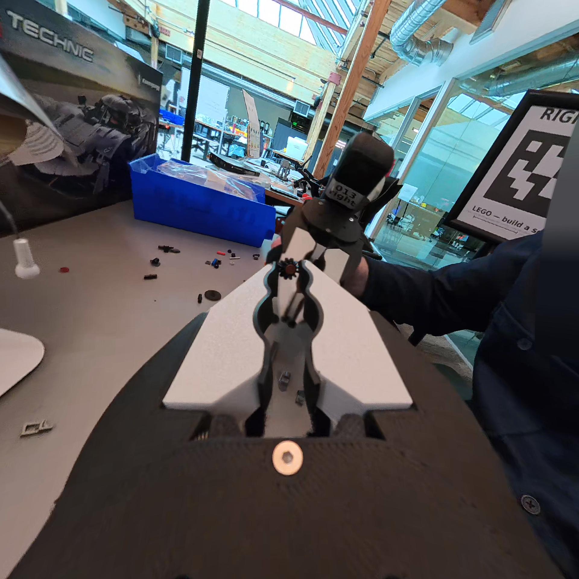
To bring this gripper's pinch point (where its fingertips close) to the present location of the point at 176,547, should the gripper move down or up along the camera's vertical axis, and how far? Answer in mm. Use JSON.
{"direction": "down", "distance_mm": 57}

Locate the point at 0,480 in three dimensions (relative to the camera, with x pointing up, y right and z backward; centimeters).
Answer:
(-11.3, -17.1, -14.3)

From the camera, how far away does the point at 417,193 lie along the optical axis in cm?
412.8

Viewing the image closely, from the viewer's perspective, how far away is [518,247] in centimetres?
35.3

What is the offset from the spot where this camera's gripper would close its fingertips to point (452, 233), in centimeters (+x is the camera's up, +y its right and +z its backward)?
(96.6, 284.8, -408.6)

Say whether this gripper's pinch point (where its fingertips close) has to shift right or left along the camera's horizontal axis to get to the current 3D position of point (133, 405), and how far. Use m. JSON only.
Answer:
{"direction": "left", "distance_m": 0.040}

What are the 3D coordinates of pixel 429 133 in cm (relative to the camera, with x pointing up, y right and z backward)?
(231.3, 208.5, -360.8)

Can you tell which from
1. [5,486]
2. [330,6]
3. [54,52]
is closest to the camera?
[5,486]

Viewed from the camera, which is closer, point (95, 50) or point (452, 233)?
point (95, 50)

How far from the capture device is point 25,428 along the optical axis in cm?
16.4

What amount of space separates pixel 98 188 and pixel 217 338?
1.779 feet

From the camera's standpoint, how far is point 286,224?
25.4cm

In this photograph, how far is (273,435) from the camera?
22.0 centimetres

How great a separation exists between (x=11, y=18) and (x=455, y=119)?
4945 mm

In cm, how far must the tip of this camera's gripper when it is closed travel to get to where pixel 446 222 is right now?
71.2

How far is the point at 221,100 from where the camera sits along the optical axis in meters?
4.543

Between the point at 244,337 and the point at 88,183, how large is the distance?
530 millimetres

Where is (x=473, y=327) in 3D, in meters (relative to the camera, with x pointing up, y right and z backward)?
(-0.068, 0.324, -0.427)

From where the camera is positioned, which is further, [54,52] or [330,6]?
[330,6]

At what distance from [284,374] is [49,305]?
0.848 feet

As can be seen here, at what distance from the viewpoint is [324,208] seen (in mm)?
279

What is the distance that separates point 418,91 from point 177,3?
4899mm

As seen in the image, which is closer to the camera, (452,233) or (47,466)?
(47,466)

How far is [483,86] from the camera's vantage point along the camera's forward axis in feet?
10.869

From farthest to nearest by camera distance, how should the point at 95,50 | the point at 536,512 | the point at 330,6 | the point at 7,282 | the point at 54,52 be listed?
the point at 330,6, the point at 95,50, the point at 54,52, the point at 7,282, the point at 536,512

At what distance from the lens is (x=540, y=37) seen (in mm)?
2169

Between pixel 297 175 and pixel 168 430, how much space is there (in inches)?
119.43
